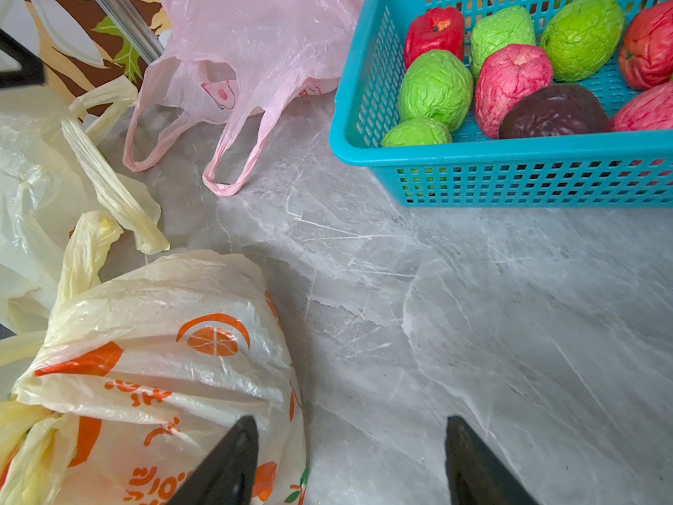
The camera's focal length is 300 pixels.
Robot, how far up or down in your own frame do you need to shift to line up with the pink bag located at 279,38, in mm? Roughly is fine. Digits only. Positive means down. -148
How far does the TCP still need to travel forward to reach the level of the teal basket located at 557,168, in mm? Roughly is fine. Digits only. 152
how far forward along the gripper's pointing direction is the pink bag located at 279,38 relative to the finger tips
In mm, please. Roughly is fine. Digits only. 369
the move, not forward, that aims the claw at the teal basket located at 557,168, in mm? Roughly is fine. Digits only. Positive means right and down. [+144, -48]
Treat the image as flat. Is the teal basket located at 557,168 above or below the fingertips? above
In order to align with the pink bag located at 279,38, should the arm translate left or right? left
